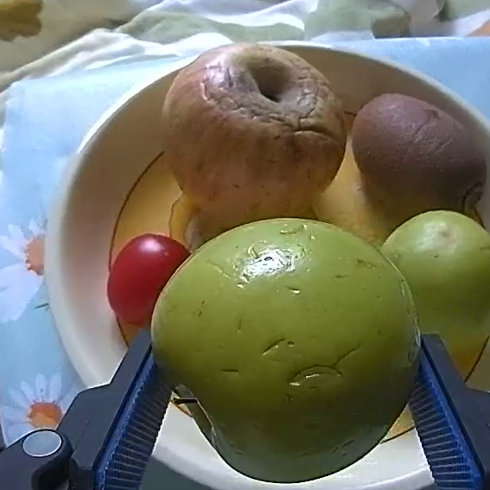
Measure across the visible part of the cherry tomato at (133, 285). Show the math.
True span ≈ 3.4 cm
Edge pixels: (116, 316), (164, 235)
Span in the image = sqrt((164 - 116)^2 + (316 - 235)^2) = 94 px
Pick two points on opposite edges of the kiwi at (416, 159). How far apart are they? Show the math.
True span ≈ 4.9 cm
Edge pixels: (394, 212), (438, 108)
Span in the image = sqrt((438 - 394)^2 + (212 - 108)^2) = 113 px
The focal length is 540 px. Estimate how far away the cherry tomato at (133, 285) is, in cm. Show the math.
Depth = focal length * true span / span in the image = 540 * 3.4 / 94 = 19.5 cm
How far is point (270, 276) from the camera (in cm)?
9.2
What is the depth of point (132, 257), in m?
0.18
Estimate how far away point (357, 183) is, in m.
0.24
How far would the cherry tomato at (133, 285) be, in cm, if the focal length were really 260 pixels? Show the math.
Depth = focal length * true span / span in the image = 260 * 3.4 / 94 = 9.4 cm
